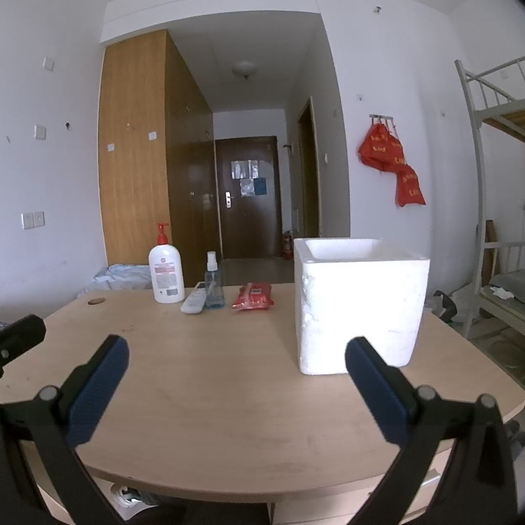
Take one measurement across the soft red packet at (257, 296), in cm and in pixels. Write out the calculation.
Actual size: about 7.3 cm
Opposite edges: (237, 296), (271, 296)
Size in pixels = 271 - 237 = 34 px
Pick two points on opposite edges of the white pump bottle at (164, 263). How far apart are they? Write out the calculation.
Actual size: about 8.0 cm
Opposite edges: (149, 266), (181, 261)
Size in pixels = sqrt((181 - 149)^2 + (266 - 261)^2) = 32 px
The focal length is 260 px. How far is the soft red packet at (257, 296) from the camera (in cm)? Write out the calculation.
Depth = focal length * actual size / size in pixels = 260 * 7.3 / 34 = 55.8 cm
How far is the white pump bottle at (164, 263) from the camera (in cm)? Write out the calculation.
Depth = focal length * actual size / size in pixels = 260 * 8.0 / 32 = 65.0 cm
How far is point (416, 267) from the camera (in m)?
0.256
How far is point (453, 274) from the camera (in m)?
1.614
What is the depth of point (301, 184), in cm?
306.6
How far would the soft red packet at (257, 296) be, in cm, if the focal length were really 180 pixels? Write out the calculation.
Depth = focal length * actual size / size in pixels = 180 * 7.3 / 34 = 38.6 cm
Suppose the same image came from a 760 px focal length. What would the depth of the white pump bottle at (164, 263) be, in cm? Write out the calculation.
Depth = focal length * actual size / size in pixels = 760 * 8.0 / 32 = 190.0 cm
